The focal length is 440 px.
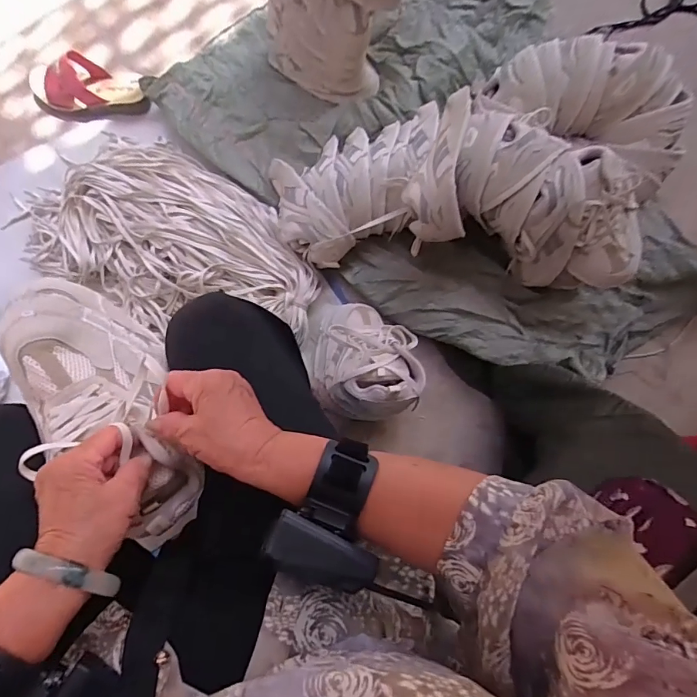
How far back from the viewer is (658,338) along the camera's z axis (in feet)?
3.018

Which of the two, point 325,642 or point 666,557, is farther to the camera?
point 666,557

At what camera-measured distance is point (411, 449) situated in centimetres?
79.9

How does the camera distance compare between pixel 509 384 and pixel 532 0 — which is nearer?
pixel 509 384

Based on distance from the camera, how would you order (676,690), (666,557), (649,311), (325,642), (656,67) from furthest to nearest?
(649,311) > (656,67) > (666,557) > (325,642) > (676,690)

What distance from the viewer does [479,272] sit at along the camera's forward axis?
88.8 centimetres

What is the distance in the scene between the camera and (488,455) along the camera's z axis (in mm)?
816

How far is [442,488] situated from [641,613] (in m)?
0.104

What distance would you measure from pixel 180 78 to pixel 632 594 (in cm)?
102.0

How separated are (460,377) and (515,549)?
63.7 centimetres

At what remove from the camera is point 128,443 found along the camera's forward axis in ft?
1.055

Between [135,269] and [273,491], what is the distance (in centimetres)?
60.3

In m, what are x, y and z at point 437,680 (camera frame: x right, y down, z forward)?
(0.039, 0.146, 0.185)

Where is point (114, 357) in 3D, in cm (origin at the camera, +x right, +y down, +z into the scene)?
(-21.6, 0.9, 38.8)

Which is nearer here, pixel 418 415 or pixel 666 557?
pixel 666 557

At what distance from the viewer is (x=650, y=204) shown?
3.076 feet

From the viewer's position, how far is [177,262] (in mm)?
742

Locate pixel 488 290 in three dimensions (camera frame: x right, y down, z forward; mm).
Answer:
(260, -103, 898)

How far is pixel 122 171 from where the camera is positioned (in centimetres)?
76.5

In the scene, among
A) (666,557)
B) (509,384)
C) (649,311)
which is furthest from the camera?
(649,311)

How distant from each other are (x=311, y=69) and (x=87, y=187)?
490mm

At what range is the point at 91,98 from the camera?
0.865 meters

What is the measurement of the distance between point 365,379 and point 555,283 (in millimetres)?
486
